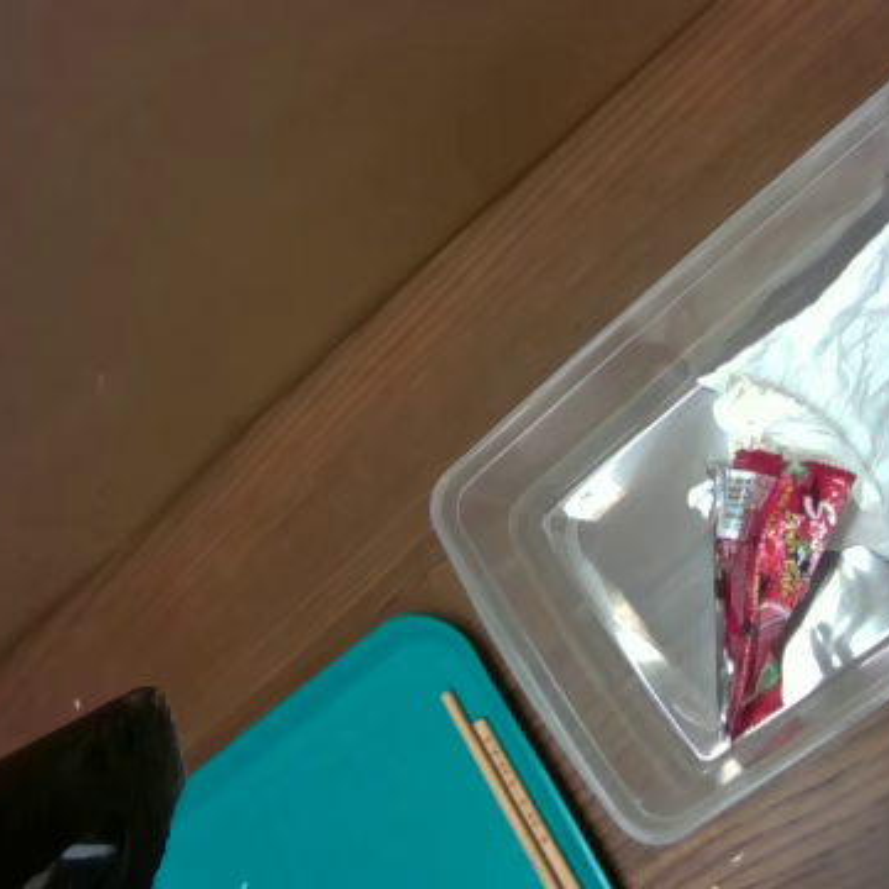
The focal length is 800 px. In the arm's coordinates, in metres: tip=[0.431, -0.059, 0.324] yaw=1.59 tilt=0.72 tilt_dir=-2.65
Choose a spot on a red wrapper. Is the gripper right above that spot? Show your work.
Red wrapper: at (781, 497)
Spot straight below the gripper: (814, 636)
Error right in the picture ~ -0.007 m
Error up in the picture ~ 0.063 m
Picture right, in the arm's axes = (cos(yaw), sin(yaw)) = (cos(1.59), sin(1.59)) = (-0.019, 1.000)
Picture up, in the arm's axes = (-sin(yaw), cos(yaw)) = (-1.000, -0.019)
Move = error right * picture right + error up * picture up = -0.007 * (-0.019, 1.000) + 0.063 * (-1.000, -0.019) = (-0.063, -0.008) m
Target = tip + move = (0.431, -0.059) + (-0.063, -0.008) = (0.368, -0.067) m
Distance to move = sqrt((-0.063)**2 + (-0.008)**2) = 0.064 m
Lined up (within 0.02 m)? 0.064 >= 0.02, so no
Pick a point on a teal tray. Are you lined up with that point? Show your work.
Teal tray: at (344, 801)
Spot straight below the gripper: (814, 636)
Error right in the picture ~ -0.278 m
Error up in the picture ~ -0.103 m
Picture right, in the arm's axes = (cos(yaw), sin(yaw)) = (cos(1.59), sin(1.59)) = (-0.019, 1.000)
Picture up, in the arm's axes = (-sin(yaw), cos(yaw)) = (-1.000, -0.019)
Move = error right * picture right + error up * picture up = -0.278 * (-0.019, 1.000) + (-0.103) * (-1.000, -0.019) = (0.108, -0.276) m
Target = tip + move = (0.431, -0.059) + (0.108, -0.276) = (0.539, -0.335) m
Distance to move = sqrt(0.108**2 + (-0.276)**2) = 0.296 m
Lined up (within 0.02 m)? 0.296 >= 0.02, so no
